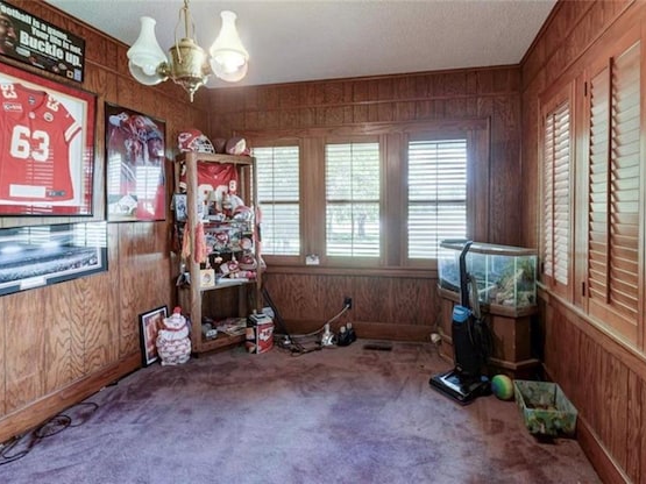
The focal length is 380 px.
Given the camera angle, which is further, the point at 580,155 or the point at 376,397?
the point at 376,397

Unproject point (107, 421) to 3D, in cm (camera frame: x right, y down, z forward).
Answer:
(-142, 119, 254)

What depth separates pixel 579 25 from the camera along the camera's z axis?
2314 mm

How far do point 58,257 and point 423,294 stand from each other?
10.5 ft

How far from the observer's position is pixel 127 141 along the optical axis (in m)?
3.21

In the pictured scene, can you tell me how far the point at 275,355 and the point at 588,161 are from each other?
2935 mm

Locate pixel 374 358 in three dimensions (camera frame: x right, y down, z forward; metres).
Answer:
(0.48, 1.10, 3.59)

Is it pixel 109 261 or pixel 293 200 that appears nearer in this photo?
pixel 109 261

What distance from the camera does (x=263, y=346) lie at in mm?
3788

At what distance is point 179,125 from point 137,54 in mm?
2221

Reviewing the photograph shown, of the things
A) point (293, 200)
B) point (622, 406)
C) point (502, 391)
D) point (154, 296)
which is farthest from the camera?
point (293, 200)

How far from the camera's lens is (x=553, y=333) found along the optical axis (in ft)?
9.12

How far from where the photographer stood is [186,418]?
8.42 feet

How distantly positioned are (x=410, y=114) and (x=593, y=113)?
1982 millimetres

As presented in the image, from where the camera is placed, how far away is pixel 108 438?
2.35 meters

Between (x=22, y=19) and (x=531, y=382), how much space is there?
412 cm

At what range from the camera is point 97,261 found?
2973mm

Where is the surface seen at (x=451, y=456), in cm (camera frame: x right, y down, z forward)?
(72, 121, 215)

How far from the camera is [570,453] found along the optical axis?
2170mm

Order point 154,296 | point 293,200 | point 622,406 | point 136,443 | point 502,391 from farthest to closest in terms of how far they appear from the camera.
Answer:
1. point 293,200
2. point 154,296
3. point 502,391
4. point 136,443
5. point 622,406

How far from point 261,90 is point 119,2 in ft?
5.98

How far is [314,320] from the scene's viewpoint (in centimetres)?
427

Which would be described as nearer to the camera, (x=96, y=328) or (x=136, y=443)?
(x=136, y=443)
